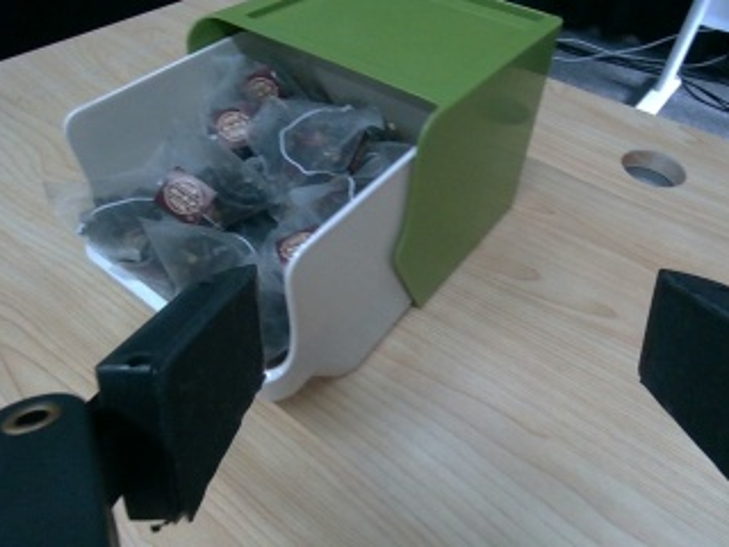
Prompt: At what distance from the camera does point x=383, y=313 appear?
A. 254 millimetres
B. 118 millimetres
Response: A

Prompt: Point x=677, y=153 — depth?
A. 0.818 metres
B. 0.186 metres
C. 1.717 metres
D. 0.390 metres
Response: D

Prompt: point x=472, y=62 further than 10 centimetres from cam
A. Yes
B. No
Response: A

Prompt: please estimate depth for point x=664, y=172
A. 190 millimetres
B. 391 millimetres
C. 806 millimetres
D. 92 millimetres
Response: B

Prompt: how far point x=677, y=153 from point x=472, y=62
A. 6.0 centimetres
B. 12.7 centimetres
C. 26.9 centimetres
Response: C

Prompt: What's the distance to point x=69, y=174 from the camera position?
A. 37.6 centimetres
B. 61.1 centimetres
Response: A

